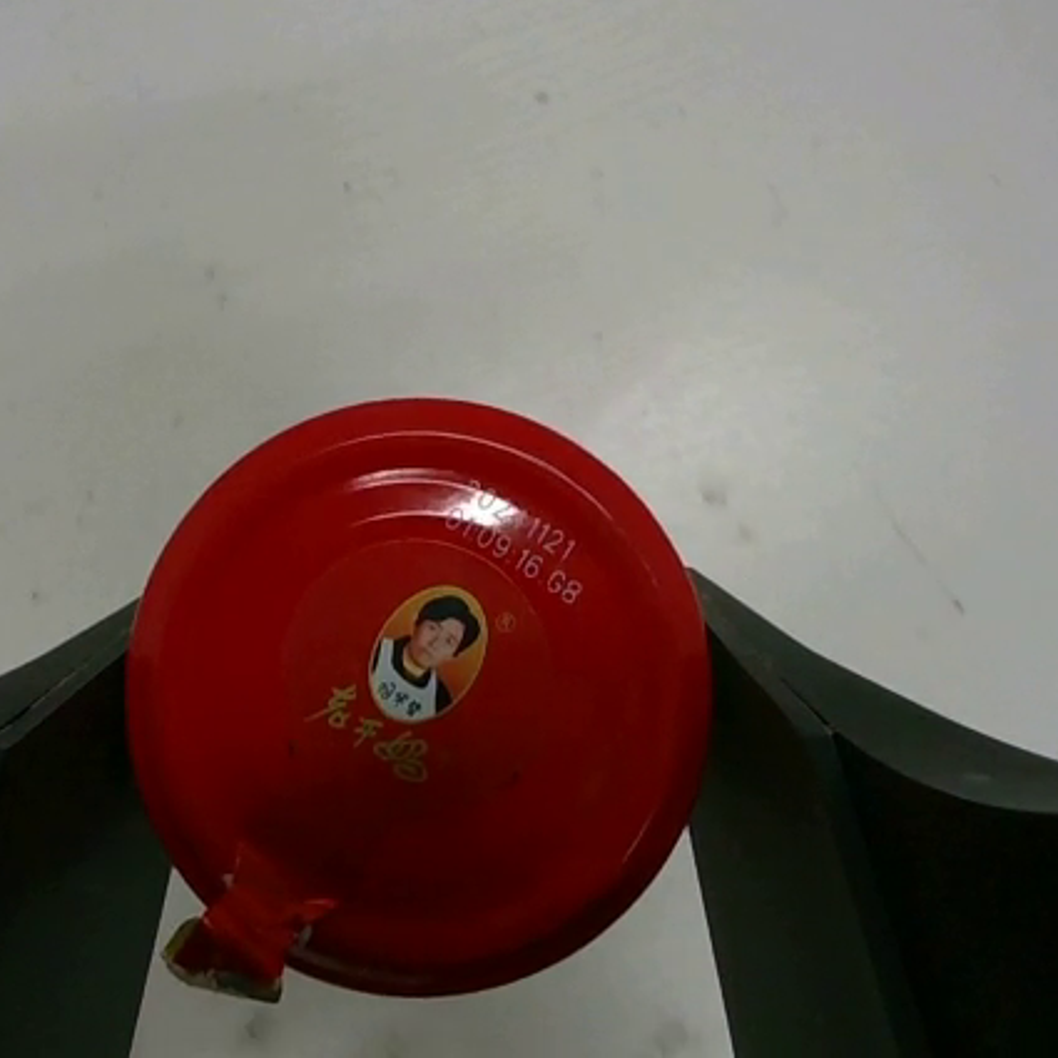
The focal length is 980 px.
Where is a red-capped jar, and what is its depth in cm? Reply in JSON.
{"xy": [421, 678], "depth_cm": 9.9}
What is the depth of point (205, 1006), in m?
0.234
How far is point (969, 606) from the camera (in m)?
0.248
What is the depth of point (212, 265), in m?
0.270
